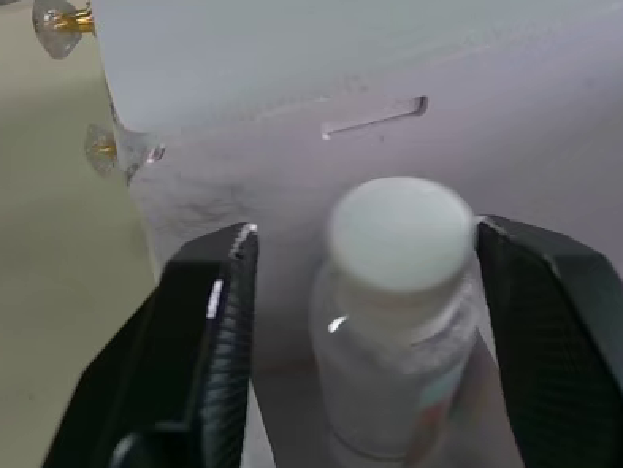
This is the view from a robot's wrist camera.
How far is the spot at (446, 35) from where the picture was taken in centimeters?
11.9 cm or so.
How far is the spot at (114, 8) from where the picture was taken in centimeters?
12.8 cm or so.
How far is the spot at (159, 205) from where the picture was taken in centimeters?
11.0 cm or so.
